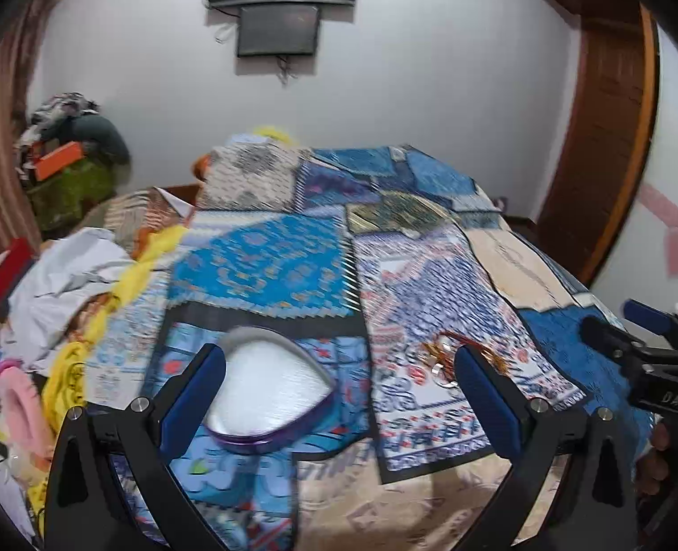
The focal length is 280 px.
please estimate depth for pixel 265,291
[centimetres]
30 cm
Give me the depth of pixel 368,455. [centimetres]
14 cm
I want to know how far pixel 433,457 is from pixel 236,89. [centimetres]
156 cm
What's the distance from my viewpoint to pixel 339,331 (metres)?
0.27 m
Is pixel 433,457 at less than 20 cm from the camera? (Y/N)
Y
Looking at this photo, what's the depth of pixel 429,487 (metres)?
0.11 m
